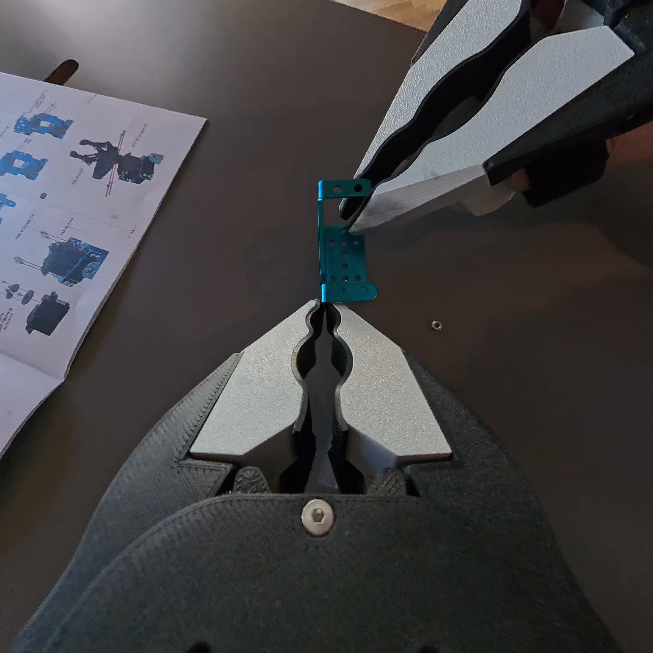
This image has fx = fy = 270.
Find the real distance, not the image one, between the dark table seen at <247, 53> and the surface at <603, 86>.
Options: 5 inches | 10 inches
10 inches
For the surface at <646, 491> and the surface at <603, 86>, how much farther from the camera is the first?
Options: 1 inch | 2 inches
2 inches
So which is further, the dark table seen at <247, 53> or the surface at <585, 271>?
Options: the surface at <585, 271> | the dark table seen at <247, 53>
the dark table seen at <247, 53>
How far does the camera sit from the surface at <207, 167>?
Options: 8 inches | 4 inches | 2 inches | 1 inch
8 inches
